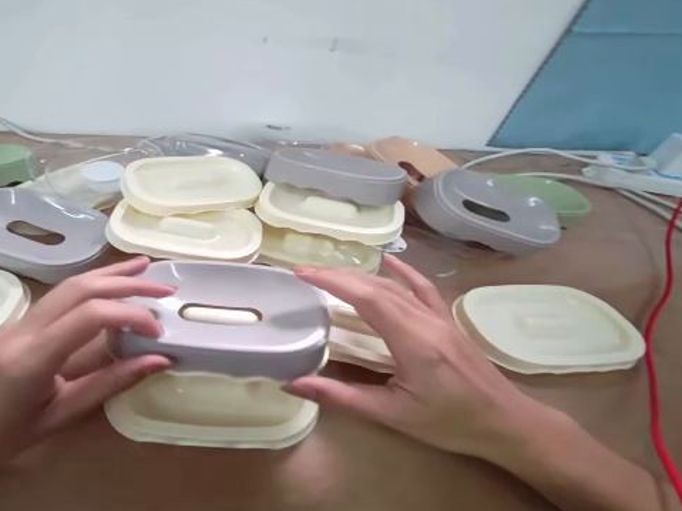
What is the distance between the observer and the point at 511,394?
301mm

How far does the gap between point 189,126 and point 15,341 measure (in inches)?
17.01

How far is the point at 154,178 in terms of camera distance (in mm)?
385

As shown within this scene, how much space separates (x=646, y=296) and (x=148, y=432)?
45.8 cm

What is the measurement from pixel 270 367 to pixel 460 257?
26.9cm

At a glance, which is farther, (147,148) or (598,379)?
(147,148)

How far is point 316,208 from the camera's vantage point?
1.389 ft

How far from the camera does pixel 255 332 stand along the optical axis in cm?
27.8

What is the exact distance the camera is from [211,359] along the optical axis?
25.6 centimetres

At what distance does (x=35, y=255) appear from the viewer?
322mm

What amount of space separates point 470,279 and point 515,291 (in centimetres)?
3.7

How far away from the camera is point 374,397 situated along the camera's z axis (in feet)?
0.886

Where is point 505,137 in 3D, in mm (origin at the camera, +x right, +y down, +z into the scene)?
(232, -228, 693)

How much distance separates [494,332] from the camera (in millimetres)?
404

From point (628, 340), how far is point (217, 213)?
1.167 ft

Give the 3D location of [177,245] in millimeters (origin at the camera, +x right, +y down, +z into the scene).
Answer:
(-136, -10, 364)

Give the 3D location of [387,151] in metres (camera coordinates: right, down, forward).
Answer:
(0.053, -0.158, 0.523)

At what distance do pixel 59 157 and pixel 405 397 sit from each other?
0.441 metres

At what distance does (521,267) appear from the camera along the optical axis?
0.487 m
